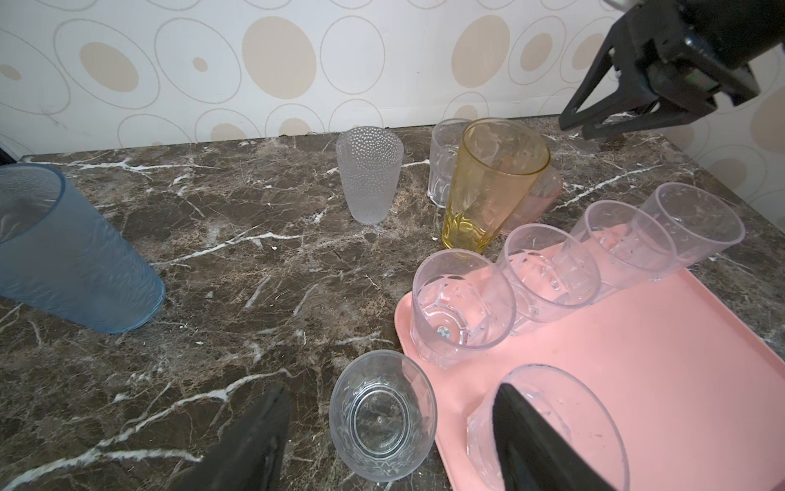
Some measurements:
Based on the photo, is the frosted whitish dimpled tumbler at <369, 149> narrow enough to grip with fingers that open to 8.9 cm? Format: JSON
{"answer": true}
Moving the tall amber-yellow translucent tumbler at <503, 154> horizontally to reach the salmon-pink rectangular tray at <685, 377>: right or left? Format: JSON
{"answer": "right"}
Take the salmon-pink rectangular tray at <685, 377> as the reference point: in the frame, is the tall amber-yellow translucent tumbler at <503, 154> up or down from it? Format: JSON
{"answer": "up"}
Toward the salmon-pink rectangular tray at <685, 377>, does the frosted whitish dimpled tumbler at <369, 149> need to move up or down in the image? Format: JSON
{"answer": "down"}
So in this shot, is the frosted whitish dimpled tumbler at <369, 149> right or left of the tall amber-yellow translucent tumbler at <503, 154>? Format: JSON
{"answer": "left"}
